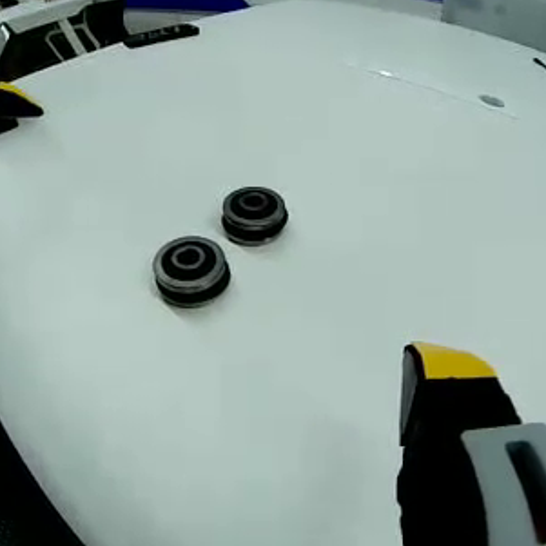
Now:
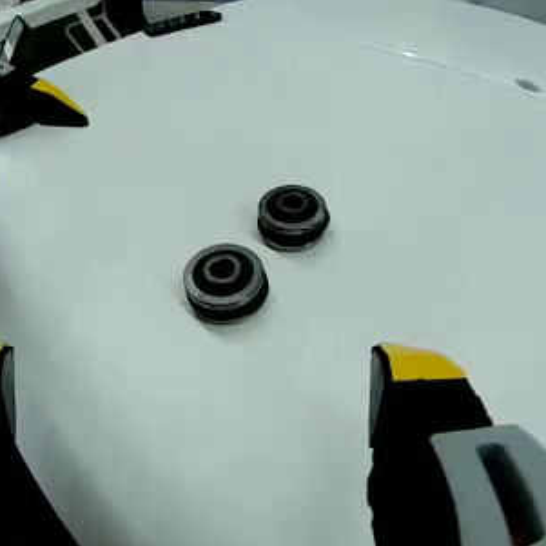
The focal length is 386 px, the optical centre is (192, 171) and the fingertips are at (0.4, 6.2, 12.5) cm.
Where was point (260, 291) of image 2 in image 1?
[222, 277]
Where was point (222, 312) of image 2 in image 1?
[187, 295]
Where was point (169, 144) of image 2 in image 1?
[141, 149]
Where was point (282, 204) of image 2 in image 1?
[243, 202]
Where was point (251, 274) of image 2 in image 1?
[214, 263]
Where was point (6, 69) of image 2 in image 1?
out of view
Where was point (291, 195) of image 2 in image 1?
[252, 195]
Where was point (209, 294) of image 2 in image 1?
[175, 279]
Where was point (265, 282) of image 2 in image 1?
[227, 270]
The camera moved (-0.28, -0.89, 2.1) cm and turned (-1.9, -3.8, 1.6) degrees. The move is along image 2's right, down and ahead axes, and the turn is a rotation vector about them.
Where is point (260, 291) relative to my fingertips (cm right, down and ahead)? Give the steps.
In image 1: (222, 277)
Lens distortion: too large to triangulate
Depth ~ 18.3 cm
Right of the camera ~ 3.4 cm
Down from the camera ~ 5.9 cm
From the fingertips = (right, down, depth) - fingertips = (3.4, 5.9, 18.3) - (0.4, 6.2, 12.5) = (3.0, -0.3, 5.8) cm
Would closing now pinch that exact spot? no
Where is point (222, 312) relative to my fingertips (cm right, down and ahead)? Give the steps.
In image 1: (187, 295)
Lens distortion: too large to triangulate
Depth ~ 17.7 cm
Right of the camera ~ 1.4 cm
Down from the camera ~ 6.8 cm
From the fingertips = (right, down, depth) - fingertips = (1.4, 6.8, 17.7) - (0.4, 6.2, 12.5) = (1.0, 0.6, 5.2) cm
Would closing now pinch that exact spot? no
